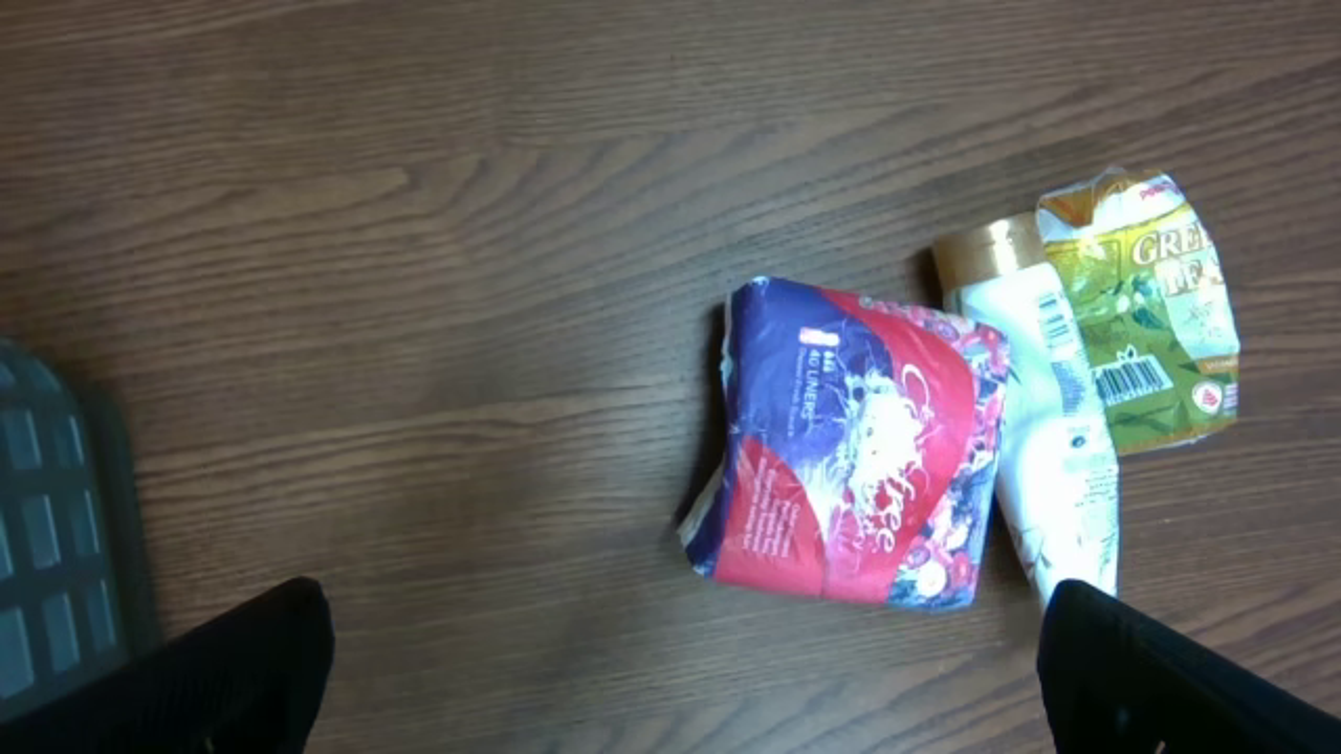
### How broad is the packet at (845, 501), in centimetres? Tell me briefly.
11.7 cm, roughly.

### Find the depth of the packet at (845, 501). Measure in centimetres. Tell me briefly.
Looks like 27.9 cm.

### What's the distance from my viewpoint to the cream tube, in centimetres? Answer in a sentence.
The camera is 31.3 cm from the cream tube.

